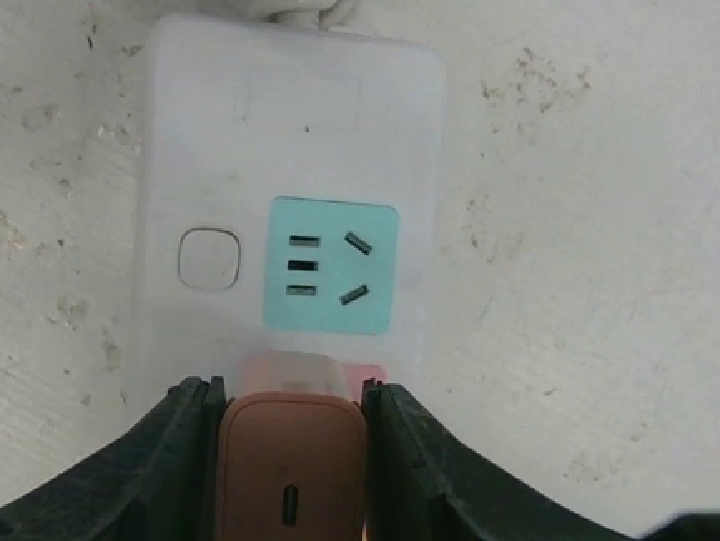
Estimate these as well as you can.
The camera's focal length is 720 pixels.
Q: What's the as-the-crow-flies distance from point (311, 440) to point (112, 450) (cm)? No need to be exact.
A: 4 cm.
Q: Is point (498, 177) nearer than 50 cm to the camera or not?
A: Yes.
Q: 8 cm — is point (389, 225) closer than that to the camera?
A: No.
Q: Based on this photo, what's the distance between point (498, 177) and point (180, 471) (cm)? No need to be exact.
A: 16 cm.
Q: Is point (376, 77) at less than 30 cm from the camera?
A: Yes.
Q: Give the depth of point (459, 84) relative to the camera. [cm] No need to be exact.
A: 23 cm.
Q: Give the depth of point (311, 440) relative to the camera. [cm] No need to be exact.
A: 12 cm.
Q: Judging from the image, how far is point (376, 77) from point (389, 225) (cm)? No need to be exact.
A: 4 cm.
